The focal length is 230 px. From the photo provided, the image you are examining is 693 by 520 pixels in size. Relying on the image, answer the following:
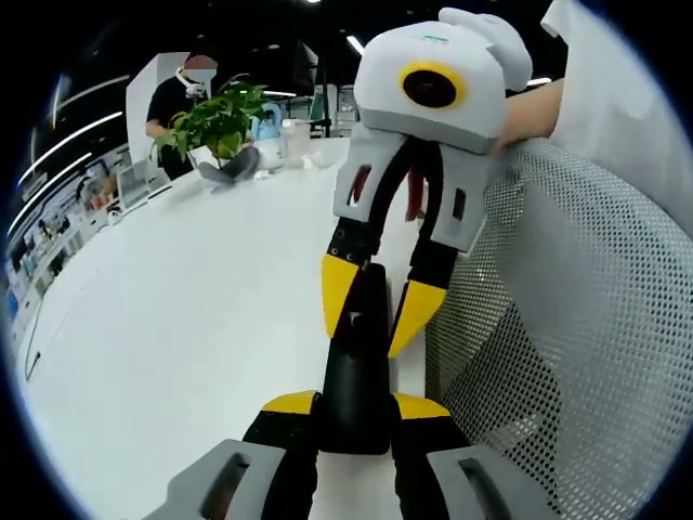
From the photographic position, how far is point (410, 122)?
3.68 inches

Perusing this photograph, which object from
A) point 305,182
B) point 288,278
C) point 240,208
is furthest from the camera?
point 305,182

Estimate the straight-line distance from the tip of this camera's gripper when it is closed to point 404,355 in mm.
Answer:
41

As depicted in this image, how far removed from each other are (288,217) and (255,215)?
63 millimetres

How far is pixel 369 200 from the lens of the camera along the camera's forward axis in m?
0.113

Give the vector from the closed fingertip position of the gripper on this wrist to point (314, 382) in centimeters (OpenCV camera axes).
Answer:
(-2.5, 1.4, 0.8)

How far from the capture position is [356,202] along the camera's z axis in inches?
4.59

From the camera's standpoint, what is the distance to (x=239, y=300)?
0.185 meters

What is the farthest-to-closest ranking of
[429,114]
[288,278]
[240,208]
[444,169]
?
[240,208]
[288,278]
[444,169]
[429,114]

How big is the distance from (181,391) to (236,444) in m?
0.108

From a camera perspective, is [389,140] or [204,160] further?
[204,160]

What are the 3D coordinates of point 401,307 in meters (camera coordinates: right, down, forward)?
(0.023, 0.014, 0.119)

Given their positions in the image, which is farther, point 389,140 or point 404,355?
point 404,355

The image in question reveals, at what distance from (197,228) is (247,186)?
192mm

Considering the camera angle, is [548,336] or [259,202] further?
[259,202]

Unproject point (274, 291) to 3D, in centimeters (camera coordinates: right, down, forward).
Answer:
(-7.4, 1.1, 19.4)

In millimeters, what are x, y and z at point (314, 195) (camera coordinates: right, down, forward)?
(-75, -146, 374)

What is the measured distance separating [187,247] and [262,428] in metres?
0.299

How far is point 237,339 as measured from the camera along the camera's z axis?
154 mm

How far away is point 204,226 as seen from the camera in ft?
1.004

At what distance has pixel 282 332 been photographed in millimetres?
161

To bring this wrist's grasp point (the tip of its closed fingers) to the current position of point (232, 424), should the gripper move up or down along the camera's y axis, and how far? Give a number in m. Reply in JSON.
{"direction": "down", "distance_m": 0.038}

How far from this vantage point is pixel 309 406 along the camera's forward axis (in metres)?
0.087

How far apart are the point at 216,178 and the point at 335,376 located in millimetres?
532

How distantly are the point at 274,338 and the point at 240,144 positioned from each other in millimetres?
587

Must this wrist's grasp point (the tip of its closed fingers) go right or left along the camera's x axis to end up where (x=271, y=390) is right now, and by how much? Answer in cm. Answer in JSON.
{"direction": "left", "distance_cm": 5.2}

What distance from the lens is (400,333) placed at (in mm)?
118
